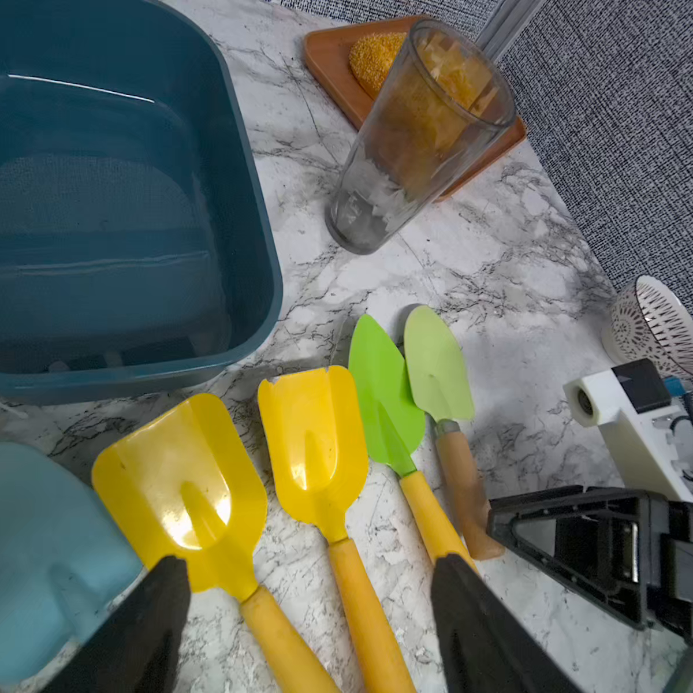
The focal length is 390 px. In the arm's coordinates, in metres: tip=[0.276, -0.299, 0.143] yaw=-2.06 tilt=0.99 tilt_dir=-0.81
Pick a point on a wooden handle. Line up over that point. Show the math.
Wooden handle: at (375, 643)
Where the gripper would land: (201, 561)
Gap right in the picture ≈ 0.092 m
Gap up in the picture ≈ -0.037 m
Picture right, in the arm's axes = (cos(yaw), sin(yaw)) = (cos(-2.06), sin(-2.06)) = (-0.470, -0.883)
Picture up, in the arm's axes = (-sin(yaw), cos(yaw)) = (0.883, -0.470)
Move = gap right · picture right + gap up · picture up = 0.092 · (-0.470, -0.883) + (-0.037) · (0.883, -0.470) = (-0.076, -0.064) m
New position = tip + move = (0.276, -0.299) + (-0.076, -0.064) = (0.200, -0.363) m
Length of the move = √((-0.076)² + (-0.064)²) = 0.099 m
Already lined up (within 0.02 m)? 0.099 ≥ 0.02, so no
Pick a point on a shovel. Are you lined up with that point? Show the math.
Shovel: at (309, 405)
Where the gripper would land: (201, 561)
Gap right in the picture ≈ 0.056 m
Gap up in the picture ≈ 0.081 m
Picture right, in the arm's axes = (cos(yaw), sin(yaw)) = (cos(-2.06), sin(-2.06)) = (-0.470, -0.883)
Picture up, in the arm's axes = (-sin(yaw), cos(yaw)) = (0.883, -0.470)
Move = gap right · picture right + gap up · picture up = 0.056 · (-0.470, -0.883) + 0.081 · (0.883, -0.470) = (0.045, -0.088) m
New position = tip + move = (0.276, -0.299) + (0.045, -0.088) = (0.321, -0.387) m
Length of the move = √(0.045² + (-0.088)²) = 0.099 m
Lined up (within 0.02 m)? 0.099 ≥ 0.02, so no
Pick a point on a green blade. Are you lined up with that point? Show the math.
Green blade: at (436, 362)
Where the gripper would land: (201, 561)
Gap right in the picture ≈ 0.173 m
Gap up in the picture ≈ 0.133 m
Picture right, in the arm's axes = (cos(yaw), sin(yaw)) = (cos(-2.06), sin(-2.06)) = (-0.470, -0.883)
Picture up, in the arm's axes = (-sin(yaw), cos(yaw)) = (0.883, -0.470)
Move = gap right · picture right + gap up · picture up = 0.173 · (-0.470, -0.883) + 0.133 · (0.883, -0.470) = (0.036, -0.215) m
New position = tip + move = (0.276, -0.299) + (0.036, -0.215) = (0.312, -0.514) m
Length of the move = √(0.036² + (-0.215)²) = 0.218 m
Lined up (within 0.02 m)? 0.218 ≥ 0.02, so no
